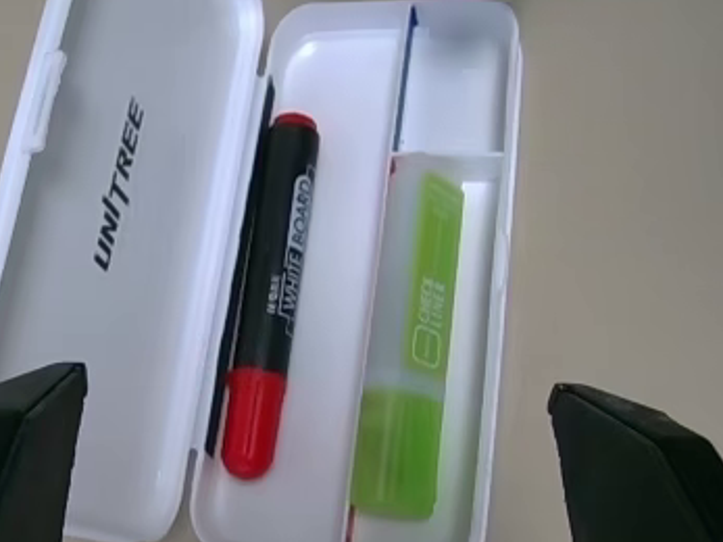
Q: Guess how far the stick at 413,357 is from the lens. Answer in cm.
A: About 24.3 centimetres
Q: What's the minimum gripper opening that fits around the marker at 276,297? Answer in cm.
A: About 1.7 centimetres
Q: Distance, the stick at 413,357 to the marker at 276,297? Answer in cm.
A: About 5.0 centimetres
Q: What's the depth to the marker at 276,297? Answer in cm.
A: About 26.4 centimetres
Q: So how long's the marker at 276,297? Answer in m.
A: About 0.126 metres
